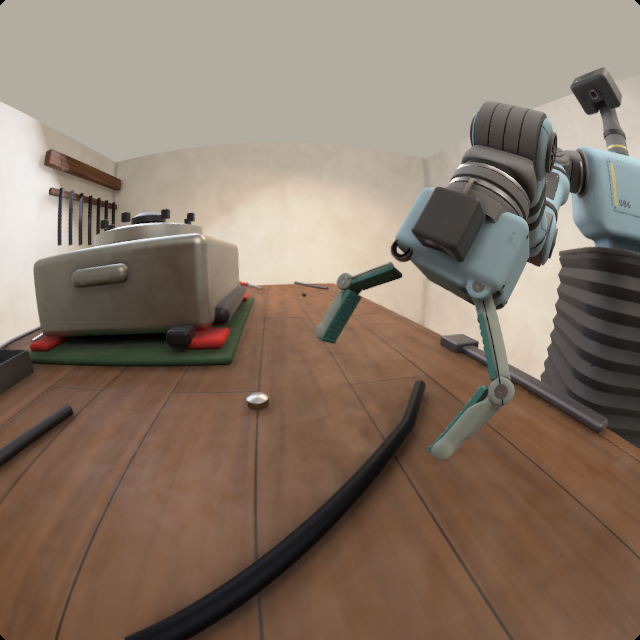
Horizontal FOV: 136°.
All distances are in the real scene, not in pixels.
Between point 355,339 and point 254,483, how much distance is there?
1.396 feet

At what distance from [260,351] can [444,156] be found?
129.10 inches

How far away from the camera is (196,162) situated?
2520 millimetres

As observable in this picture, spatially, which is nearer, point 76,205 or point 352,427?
point 352,427

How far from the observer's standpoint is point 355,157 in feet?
9.263

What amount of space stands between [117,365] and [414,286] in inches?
133.20

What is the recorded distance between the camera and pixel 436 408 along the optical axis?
0.307m

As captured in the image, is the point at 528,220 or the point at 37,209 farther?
the point at 37,209

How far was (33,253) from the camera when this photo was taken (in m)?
1.237

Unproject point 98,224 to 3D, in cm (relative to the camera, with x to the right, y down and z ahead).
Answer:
(-229.3, -98.9, 201.6)

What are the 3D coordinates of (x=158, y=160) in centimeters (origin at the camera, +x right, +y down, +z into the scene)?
(-191.0, -188.7, 241.1)

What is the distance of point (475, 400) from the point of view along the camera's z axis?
0.124 meters

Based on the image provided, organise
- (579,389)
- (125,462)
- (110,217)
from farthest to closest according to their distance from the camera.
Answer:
1. (110,217)
2. (579,389)
3. (125,462)

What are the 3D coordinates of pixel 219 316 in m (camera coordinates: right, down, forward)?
(-0.212, -0.007, 0.545)

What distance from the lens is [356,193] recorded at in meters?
2.935

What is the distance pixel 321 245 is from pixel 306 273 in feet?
1.201

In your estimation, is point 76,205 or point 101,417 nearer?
point 101,417

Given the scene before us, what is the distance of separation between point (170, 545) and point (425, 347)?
0.530 metres

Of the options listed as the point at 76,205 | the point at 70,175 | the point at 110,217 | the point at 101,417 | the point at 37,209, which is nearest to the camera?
the point at 101,417

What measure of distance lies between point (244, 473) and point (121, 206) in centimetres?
356.6

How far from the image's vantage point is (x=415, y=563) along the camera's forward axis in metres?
0.117

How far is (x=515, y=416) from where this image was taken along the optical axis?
0.865 ft

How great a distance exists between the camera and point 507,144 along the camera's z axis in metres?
0.132
